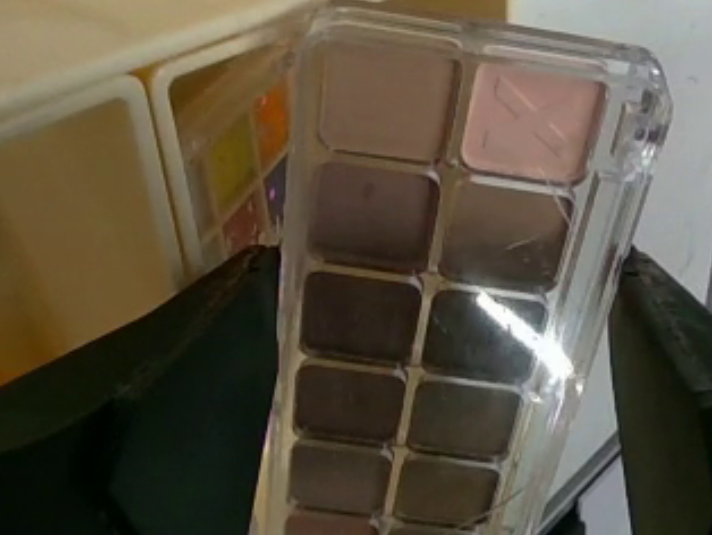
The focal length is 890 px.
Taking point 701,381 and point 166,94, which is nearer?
point 701,381

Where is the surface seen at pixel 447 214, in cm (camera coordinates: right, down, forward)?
(1.4, -0.8, 13.5)

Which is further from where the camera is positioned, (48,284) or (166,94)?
(48,284)

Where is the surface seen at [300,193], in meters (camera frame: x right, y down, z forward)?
(-0.008, -0.011, 0.135)

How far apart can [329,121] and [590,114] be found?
37mm

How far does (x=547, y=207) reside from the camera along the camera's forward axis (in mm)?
132

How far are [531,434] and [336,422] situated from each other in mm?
34

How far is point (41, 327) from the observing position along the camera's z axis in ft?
0.657

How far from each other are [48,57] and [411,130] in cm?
4.8

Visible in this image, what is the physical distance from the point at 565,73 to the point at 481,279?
0.120ft

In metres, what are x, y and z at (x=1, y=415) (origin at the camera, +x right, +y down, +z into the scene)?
(-0.031, 0.013, 0.085)

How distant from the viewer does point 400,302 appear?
0.475 ft

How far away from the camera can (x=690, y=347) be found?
9.6 cm

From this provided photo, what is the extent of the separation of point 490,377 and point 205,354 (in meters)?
0.058

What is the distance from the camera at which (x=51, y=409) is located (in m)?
0.087

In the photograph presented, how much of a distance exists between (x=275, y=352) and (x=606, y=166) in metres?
0.059

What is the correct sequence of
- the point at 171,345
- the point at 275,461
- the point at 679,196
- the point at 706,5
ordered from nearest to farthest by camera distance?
the point at 171,345 → the point at 275,461 → the point at 706,5 → the point at 679,196

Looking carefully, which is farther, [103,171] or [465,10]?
[465,10]

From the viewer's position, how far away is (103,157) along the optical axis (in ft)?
0.456

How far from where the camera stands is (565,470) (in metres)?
0.460

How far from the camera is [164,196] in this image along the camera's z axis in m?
0.131

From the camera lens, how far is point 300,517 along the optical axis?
17.4 cm

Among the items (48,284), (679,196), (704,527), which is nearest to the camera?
(704,527)
